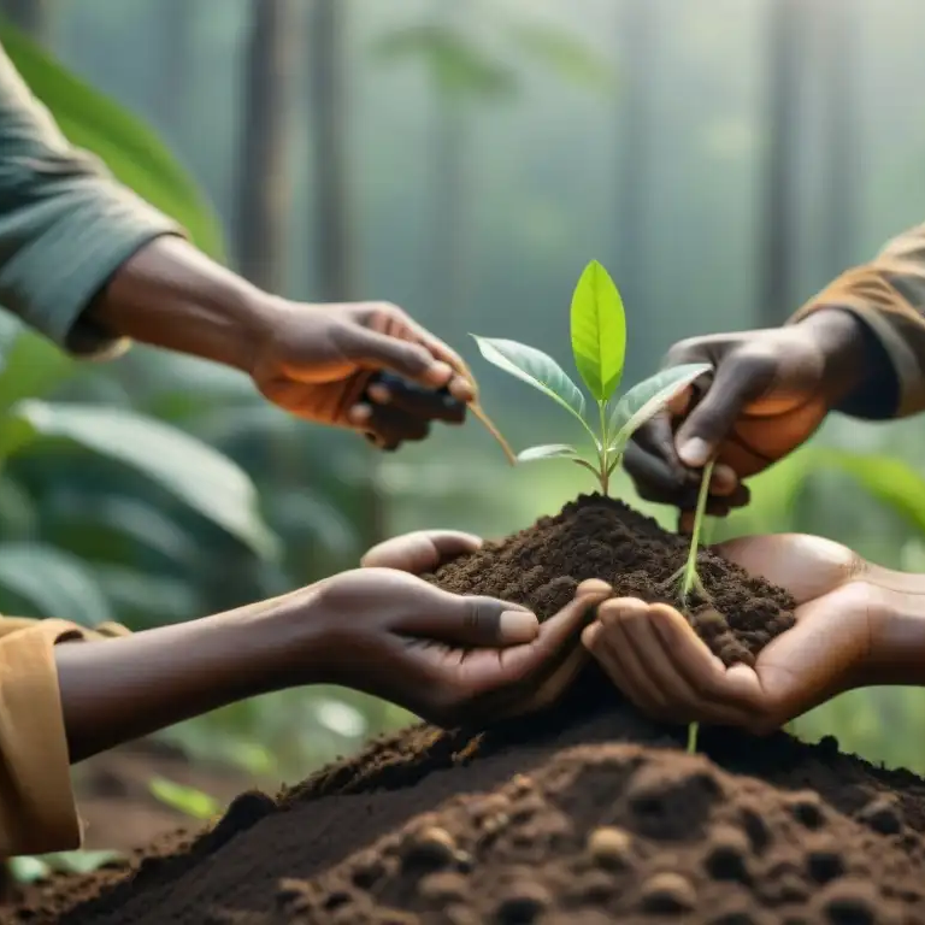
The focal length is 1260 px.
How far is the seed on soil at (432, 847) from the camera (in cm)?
60.1
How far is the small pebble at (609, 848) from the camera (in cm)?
57.9
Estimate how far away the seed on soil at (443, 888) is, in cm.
57.5
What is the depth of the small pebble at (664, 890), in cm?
55.4
